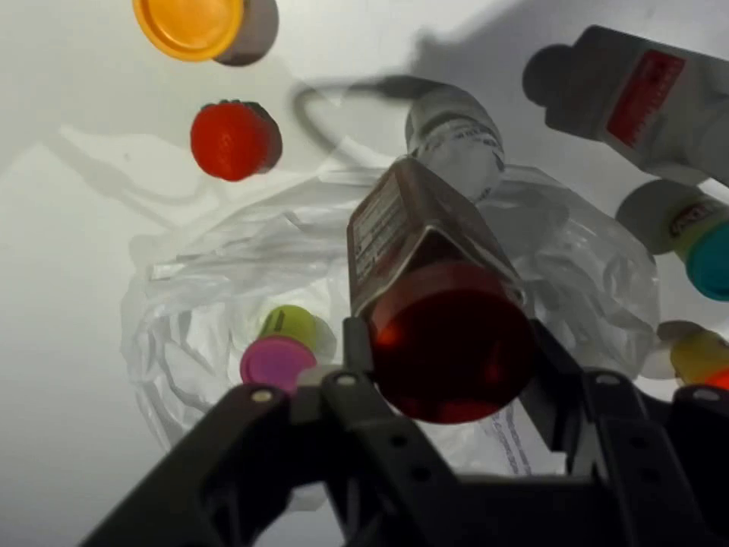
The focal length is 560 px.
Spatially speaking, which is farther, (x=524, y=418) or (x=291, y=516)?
(x=291, y=516)

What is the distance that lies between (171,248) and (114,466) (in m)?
0.244

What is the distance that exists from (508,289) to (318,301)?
25.3 centimetres

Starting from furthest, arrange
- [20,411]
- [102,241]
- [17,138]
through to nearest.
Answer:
[20,411], [102,241], [17,138]

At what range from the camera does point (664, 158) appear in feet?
0.838

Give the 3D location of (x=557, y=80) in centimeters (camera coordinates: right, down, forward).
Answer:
(10.8, -10.8, 31.7)

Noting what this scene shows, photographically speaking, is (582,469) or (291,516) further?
(291,516)

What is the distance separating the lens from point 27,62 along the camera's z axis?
12.65 inches

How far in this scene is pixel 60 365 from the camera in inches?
17.23

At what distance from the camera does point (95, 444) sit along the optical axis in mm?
482

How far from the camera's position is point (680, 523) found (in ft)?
0.252

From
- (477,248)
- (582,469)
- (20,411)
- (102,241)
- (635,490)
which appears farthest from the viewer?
(20,411)

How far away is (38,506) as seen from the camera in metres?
0.532

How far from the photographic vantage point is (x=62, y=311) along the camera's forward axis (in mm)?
411

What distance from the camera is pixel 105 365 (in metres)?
0.436

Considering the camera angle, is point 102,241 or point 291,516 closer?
point 102,241

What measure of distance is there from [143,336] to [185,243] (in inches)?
2.72

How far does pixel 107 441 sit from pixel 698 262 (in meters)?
0.468

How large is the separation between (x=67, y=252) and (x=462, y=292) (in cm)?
33.8

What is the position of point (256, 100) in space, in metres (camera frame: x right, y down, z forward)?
(-0.064, -0.102, 0.328)

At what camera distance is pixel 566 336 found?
0.349 metres

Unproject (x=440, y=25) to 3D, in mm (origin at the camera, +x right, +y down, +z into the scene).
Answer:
(41, -135, 305)

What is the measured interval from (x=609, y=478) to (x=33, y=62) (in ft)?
1.195
